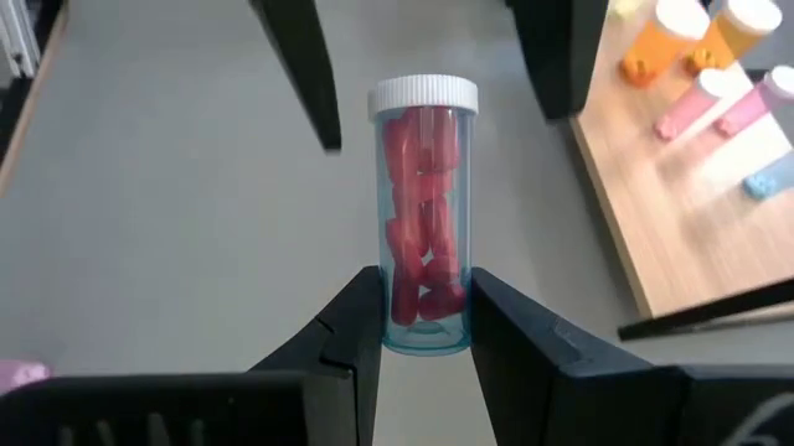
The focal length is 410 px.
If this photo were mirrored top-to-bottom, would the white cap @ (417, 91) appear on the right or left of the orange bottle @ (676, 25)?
left
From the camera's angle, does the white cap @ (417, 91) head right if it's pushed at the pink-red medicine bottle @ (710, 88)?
yes
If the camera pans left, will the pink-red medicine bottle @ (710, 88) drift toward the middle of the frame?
no
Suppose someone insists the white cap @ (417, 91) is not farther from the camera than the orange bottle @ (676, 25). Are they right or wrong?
right
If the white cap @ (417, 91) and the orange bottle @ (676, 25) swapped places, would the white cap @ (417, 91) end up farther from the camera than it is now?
yes
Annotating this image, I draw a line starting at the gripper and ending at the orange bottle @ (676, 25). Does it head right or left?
right
